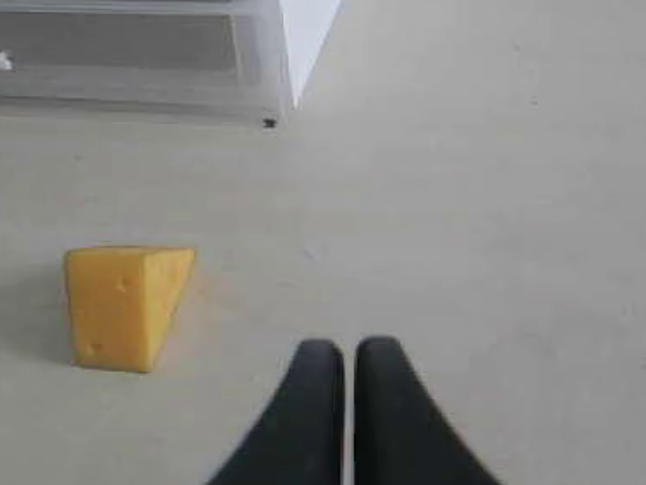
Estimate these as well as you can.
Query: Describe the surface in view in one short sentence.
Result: It is a plain, pale greyish surface with a few small marks.
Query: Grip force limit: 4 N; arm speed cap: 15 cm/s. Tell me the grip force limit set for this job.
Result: 4 N
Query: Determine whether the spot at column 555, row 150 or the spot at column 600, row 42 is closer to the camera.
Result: spot at column 555, row 150
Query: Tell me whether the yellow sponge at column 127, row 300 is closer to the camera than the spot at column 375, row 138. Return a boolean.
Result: True
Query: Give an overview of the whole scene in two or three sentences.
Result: A yellow-orange wedge-shaped block that looks like a sponge or a piece of cheese sits on the left of a pale surface. Part of a clear plastic container or drawer shows at the top left, and two dark gripper fingers reach in from the bottom. The right side of the surface is mostly empty.
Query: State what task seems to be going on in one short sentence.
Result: The gripper may be about to pick something up, but its jaws look closed and the exact task isn't clear.
